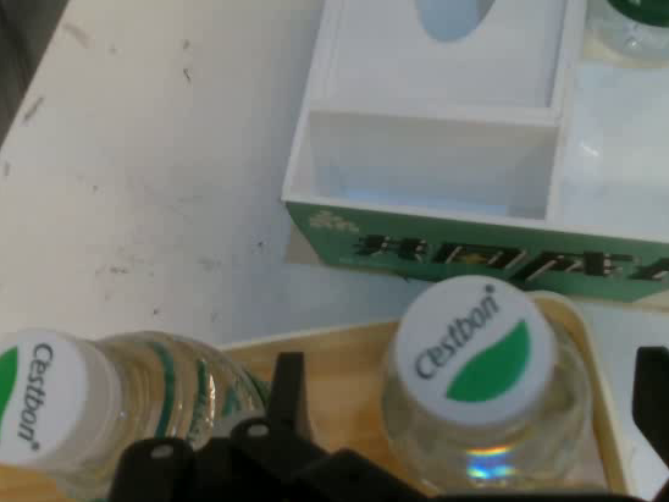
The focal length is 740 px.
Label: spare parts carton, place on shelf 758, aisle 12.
Question: How far off is the white box @ [427, 163] from whoever took this picture in centimetres? Just the number.
Answer: 32.4

Question: How much distance separates the camera from pixel [14, 407] in centimetres? Just the number.
Answer: 17.0

Question: From where this photo was taken, how far away is pixel [603, 26] in centimetres? Just the number.
Answer: 35.5

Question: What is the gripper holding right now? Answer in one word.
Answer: Nothing

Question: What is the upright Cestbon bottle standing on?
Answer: It is standing on a light brown, wood-coloured tray.

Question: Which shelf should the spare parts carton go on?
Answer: The spare parts carton should go on shelf 758.

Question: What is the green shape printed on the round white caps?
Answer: A leaf

Question: the depth at pixel [139, 1] in centimetres? Just the number.
Answer: 46.3

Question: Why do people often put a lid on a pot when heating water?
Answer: A lid keeps the heat in, so the water boils faster.

